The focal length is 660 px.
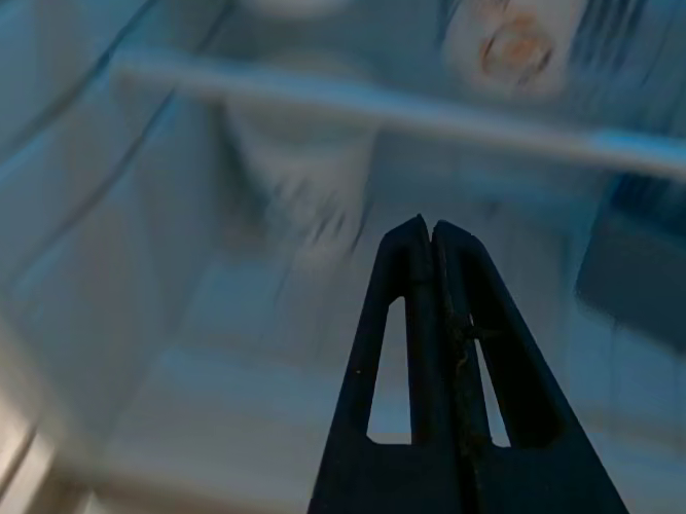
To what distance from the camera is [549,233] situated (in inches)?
15.03

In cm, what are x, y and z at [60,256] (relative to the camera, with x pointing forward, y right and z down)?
(24.2, -10.0, 0.0)

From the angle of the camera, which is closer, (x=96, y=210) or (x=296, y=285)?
(x=96, y=210)

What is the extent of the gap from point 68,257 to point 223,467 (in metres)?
0.117

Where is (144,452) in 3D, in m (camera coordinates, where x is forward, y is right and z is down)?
(0.304, -0.090, 0.089)

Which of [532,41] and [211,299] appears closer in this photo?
[532,41]

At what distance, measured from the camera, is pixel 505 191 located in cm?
39.6

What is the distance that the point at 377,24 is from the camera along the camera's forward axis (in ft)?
0.956

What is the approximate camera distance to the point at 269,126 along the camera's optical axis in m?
0.305

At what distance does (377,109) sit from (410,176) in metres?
0.161

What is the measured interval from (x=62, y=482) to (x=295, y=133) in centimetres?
20.9

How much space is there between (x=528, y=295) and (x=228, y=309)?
0.160m

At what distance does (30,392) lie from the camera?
245mm

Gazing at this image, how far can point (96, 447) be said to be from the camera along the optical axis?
29.2 cm

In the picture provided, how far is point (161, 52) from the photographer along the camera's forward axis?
26.3cm

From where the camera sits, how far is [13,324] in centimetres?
22.7

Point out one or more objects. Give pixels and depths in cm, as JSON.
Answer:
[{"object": "dark bin", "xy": [681, 286], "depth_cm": 28.4}]
